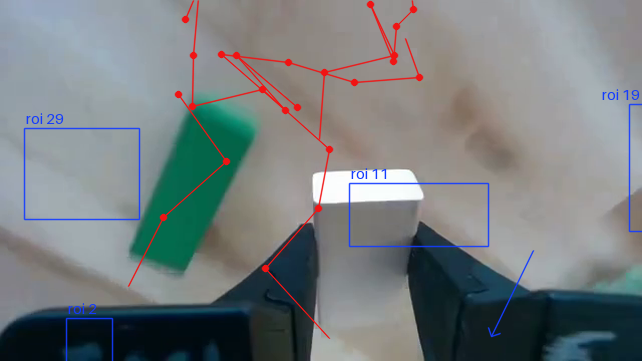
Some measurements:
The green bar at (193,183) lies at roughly thirteen centimetres from the camera.
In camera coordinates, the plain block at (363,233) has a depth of nine centimetres.
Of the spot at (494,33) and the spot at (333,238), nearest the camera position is the spot at (333,238).
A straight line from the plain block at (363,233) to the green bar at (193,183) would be seven centimetres long.
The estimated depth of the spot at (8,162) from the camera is thirteen centimetres.
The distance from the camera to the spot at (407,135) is fourteen centimetres.
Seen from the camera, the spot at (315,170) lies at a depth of fourteen centimetres.
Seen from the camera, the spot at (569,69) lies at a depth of thirteen centimetres.
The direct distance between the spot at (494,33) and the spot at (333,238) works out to ten centimetres.
